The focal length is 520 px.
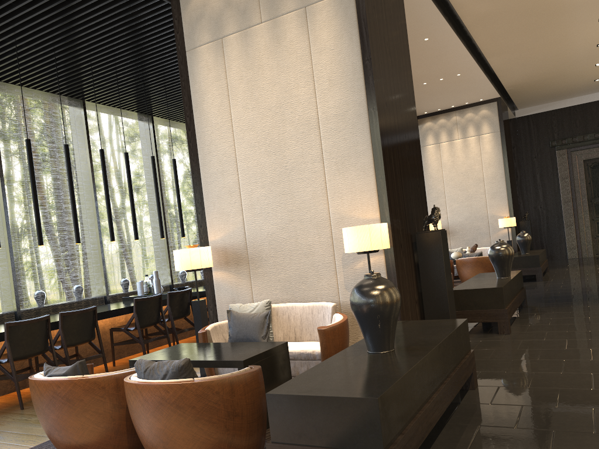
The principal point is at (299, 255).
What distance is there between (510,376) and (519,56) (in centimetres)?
814

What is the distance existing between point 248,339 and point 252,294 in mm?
718

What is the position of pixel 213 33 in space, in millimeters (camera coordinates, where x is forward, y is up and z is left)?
(5245, 2251, 868)

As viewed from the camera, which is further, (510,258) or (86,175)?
(86,175)

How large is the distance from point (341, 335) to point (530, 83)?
1057 centimetres

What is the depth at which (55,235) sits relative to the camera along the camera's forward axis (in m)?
22.2

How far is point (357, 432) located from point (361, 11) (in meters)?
3.64

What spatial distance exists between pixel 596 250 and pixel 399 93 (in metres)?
11.8

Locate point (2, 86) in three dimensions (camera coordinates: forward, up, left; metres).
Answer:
(7.17, 2.34, 4.12)

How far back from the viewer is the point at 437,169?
13061 millimetres

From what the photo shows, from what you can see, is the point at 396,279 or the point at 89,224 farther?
the point at 89,224

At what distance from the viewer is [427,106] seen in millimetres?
12290

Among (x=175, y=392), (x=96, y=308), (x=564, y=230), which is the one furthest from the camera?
(x=564, y=230)

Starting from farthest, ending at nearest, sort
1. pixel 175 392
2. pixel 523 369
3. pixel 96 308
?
pixel 96 308 > pixel 523 369 > pixel 175 392

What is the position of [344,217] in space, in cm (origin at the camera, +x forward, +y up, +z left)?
(470, 34, -41)

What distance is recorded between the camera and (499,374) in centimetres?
414

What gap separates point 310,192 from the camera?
484 centimetres

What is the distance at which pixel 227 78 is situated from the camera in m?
5.21

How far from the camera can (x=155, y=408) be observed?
2.65m

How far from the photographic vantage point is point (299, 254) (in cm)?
495

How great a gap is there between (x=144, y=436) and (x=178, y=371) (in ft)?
1.39

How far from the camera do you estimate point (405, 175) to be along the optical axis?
16.3 ft

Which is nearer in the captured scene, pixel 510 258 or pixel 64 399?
pixel 64 399
